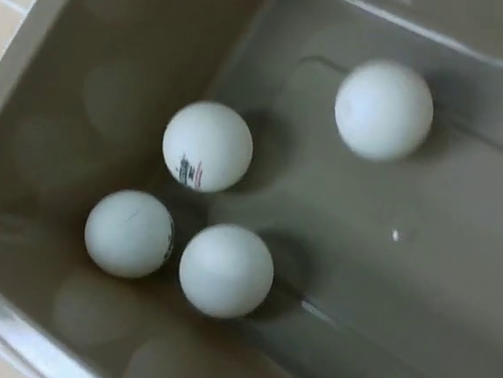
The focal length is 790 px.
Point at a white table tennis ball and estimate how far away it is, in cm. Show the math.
Location: (385, 101)
Edge pixels: (384, 60), (384, 160)
Size in the image = 160 − 60 = 100 px
True size ≈ 4.0 cm
Depth = focal length × true size ÷ size in the image = 790 × 4.0 ÷ 100 = 31.6 cm
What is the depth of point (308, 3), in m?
0.366
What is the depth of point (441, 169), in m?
0.327
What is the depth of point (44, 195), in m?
0.335
